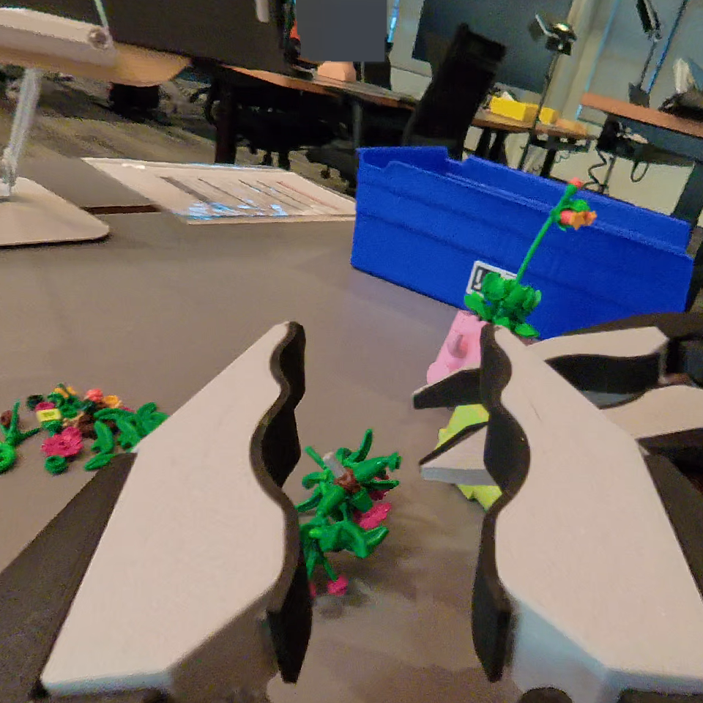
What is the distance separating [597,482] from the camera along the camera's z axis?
0.084m

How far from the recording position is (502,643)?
0.229 ft

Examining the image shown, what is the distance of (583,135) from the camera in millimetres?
4369

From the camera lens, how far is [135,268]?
0.448 meters
